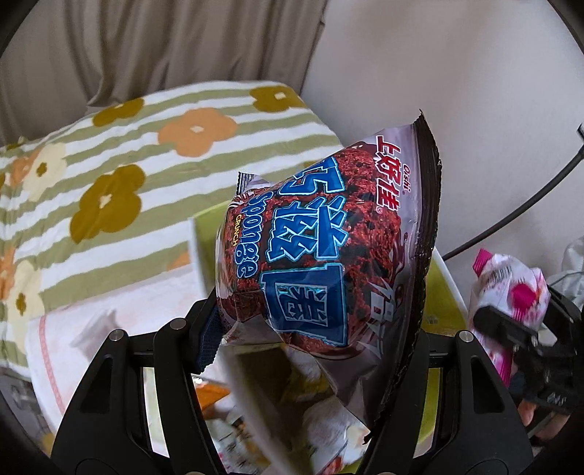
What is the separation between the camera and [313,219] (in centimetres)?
6.8

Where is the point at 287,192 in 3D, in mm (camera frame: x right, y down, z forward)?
(-2, -12, 82)

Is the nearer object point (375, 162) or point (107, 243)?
point (375, 162)

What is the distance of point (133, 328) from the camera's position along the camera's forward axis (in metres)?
0.227

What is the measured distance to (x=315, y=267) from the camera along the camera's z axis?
62mm

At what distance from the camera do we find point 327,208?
6.9cm

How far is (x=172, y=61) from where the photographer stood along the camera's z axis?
0.785 meters

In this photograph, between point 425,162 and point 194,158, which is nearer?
point 425,162

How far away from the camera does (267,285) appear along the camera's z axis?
6.8 cm

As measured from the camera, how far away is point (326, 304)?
6.1cm

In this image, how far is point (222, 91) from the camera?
863 millimetres

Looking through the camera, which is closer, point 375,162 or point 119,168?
point 375,162

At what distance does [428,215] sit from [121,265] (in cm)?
59.0

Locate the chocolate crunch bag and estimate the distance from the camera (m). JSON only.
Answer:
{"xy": [321, 263], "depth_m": 0.061}

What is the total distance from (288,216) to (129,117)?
1017 millimetres

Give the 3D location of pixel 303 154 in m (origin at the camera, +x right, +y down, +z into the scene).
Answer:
(0.038, -0.238, 0.739)

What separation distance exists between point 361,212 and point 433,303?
0.258 m
